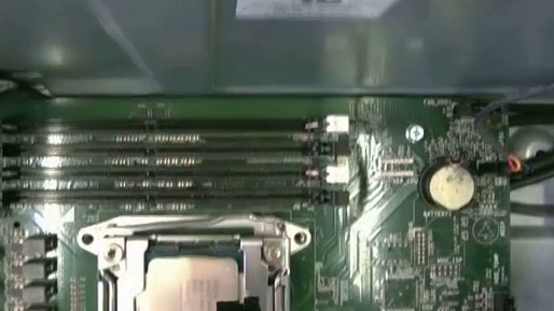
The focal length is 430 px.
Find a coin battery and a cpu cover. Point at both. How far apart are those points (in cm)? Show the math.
Coin battery: at (448, 185), depth ≈ 18.6 cm
Cpu cover: at (196, 234), depth ≈ 18.6 cm
Gap across the image ≈ 11.2 cm
Depth gap = 18.6 - 18.6 = 0.0 cm
Distance = √(gap across the image² + depth gap²) = √(11.2² + 0.0²) = 11.2 cm
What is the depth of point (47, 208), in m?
0.189
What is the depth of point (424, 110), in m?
0.192
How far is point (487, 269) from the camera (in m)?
0.191
